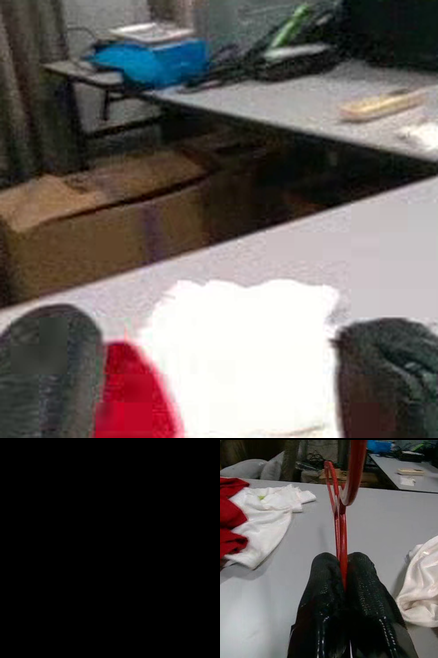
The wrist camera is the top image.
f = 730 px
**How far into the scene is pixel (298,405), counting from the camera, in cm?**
It's roughly 37.4 cm from the lens.

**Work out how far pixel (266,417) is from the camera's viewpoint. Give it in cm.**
Roughly 36.0 cm.

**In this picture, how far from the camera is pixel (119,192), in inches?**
About 54.8 in.

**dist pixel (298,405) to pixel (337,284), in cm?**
My estimate is 18.5 cm.

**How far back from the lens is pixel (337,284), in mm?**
About 547 mm.

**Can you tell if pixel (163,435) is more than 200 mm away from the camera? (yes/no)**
yes

